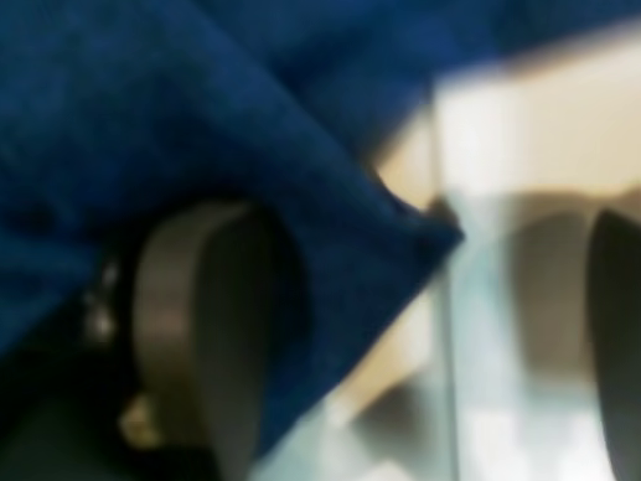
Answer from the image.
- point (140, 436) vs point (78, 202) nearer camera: Point (140, 436).
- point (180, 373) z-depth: 83 millimetres.
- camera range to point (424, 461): 124 millimetres.
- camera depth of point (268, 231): 112 millimetres.
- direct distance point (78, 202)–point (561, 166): 75 millimetres.
